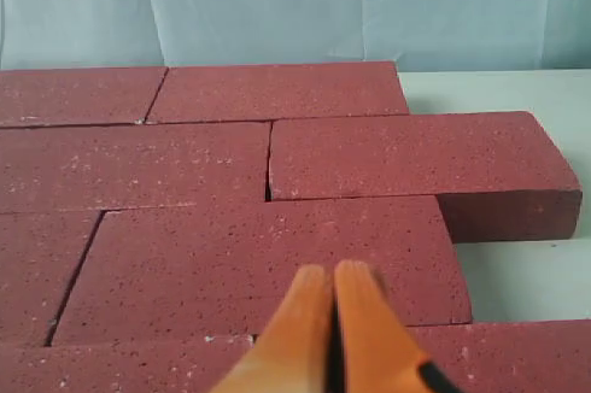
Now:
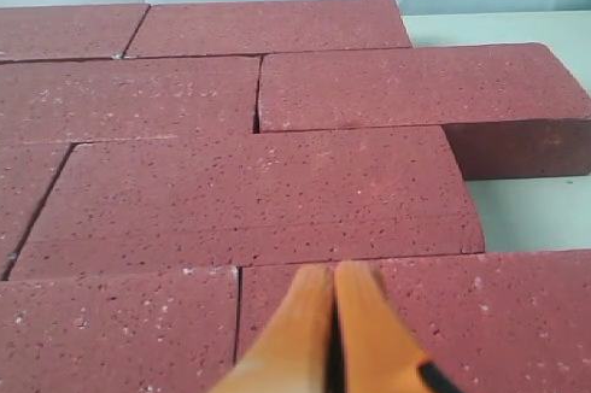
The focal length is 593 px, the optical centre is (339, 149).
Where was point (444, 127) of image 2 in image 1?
[438, 196]
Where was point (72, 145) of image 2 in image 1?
[102, 212]
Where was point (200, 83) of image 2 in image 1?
[216, 150]
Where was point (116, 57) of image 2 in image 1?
[138, 122]
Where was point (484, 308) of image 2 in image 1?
[470, 376]
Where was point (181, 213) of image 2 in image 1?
[202, 282]
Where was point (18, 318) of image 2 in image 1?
[62, 383]
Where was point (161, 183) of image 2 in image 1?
[183, 252]
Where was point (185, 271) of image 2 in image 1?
[206, 339]
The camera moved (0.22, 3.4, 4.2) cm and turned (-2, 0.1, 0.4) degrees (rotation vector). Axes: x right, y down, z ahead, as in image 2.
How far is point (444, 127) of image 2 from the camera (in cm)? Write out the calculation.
Same point in image 1: (438, 196)
Lens distortion: small
Without the rotation = (438, 196) rotated by (2, -0.1, -0.4) degrees = (437, 175)
Parallax in y = 175 - 127 = 48 px
Pixels from centre = 175 - 149 = 26 px
Depth = (focal length · move down - pixels from centre · move ahead) / parallax = (593 · 3.4 - 26 · 4.2) / 48 = (2016.2 - 109.2) / 48 = 1907 / 48 = 39.7 cm
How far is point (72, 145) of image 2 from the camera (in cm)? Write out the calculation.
Same point in image 1: (102, 212)
Lens distortion: small
Without the rotation = (102, 212) rotated by (2, -0.1, -0.4) degrees = (102, 193)
Parallax in y = 193 - 145 = 48 px
Pixels from centre = 193 - 149 = 44 px
Depth = (focal length · move down - pixels from centre · move ahead) / parallax = (593 · 3.4 - 44 · 4.2) / 48 = (2016.2 - 184.8) / 48 = 1831.4 / 48 = 38.2 cm
